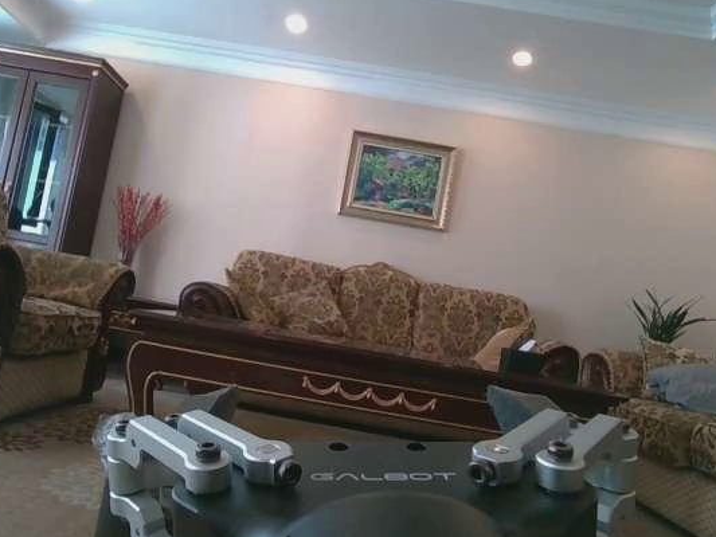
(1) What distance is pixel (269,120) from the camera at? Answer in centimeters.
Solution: 401.8 cm
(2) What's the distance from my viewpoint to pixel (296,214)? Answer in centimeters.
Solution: 395.6 cm
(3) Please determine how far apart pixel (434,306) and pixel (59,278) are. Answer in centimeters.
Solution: 226.0 cm
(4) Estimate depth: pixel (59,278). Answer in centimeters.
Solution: 237.7 cm
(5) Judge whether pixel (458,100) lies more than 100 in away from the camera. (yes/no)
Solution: Yes
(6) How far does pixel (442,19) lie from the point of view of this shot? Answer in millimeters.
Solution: 3309 mm
